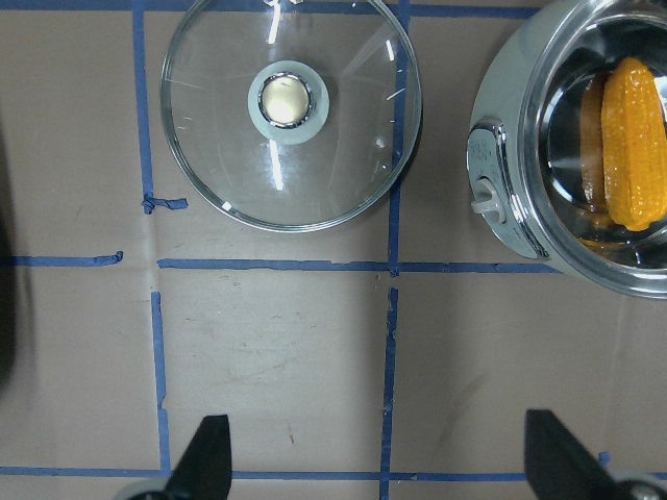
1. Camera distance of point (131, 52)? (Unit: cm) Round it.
44 centimetres.
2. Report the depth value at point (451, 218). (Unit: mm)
473 millimetres.
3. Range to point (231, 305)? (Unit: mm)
490 millimetres.
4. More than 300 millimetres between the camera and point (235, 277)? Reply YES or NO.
YES.
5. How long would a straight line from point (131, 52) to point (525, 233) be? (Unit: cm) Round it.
38 centimetres.
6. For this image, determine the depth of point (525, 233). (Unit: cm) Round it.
36 centimetres.
